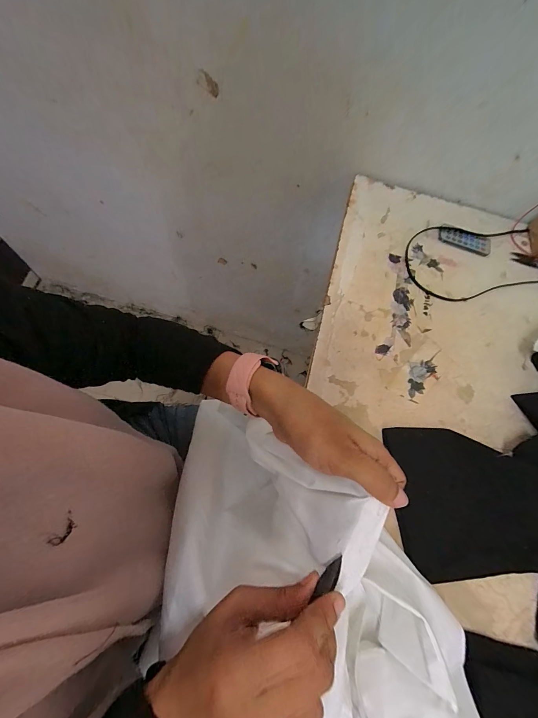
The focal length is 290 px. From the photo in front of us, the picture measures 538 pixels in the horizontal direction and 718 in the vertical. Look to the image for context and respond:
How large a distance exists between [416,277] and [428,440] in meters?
0.24

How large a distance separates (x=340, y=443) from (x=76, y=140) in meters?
0.78

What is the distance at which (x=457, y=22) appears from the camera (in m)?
0.32

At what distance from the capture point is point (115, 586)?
0.691 ft

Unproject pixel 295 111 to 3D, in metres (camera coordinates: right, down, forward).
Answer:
(0.039, -0.371, 0.429)

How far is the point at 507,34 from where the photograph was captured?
1.046ft

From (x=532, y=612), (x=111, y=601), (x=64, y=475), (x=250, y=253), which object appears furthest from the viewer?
(x=250, y=253)

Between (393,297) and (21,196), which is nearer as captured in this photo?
(393,297)

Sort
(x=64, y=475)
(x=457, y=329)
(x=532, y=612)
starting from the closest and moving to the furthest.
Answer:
(x=64, y=475), (x=532, y=612), (x=457, y=329)

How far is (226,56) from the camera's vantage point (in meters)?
0.40

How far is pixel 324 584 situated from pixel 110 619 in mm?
153

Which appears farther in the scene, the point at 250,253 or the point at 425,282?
the point at 250,253

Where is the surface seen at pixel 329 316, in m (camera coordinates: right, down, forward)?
(0.084, -0.059, 0.399)

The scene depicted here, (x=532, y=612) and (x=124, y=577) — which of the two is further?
(x=532, y=612)

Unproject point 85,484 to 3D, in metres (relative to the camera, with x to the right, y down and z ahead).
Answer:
(-0.125, 0.085, 0.195)

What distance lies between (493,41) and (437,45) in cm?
5.9

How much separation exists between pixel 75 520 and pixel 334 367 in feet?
0.97

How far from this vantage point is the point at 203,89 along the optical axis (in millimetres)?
426

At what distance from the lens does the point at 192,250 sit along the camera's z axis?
32.11 inches

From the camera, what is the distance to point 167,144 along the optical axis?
0.53 m

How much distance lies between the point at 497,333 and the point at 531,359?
2.11 inches

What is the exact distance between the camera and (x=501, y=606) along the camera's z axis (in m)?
0.29

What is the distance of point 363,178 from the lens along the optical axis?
48.8 cm
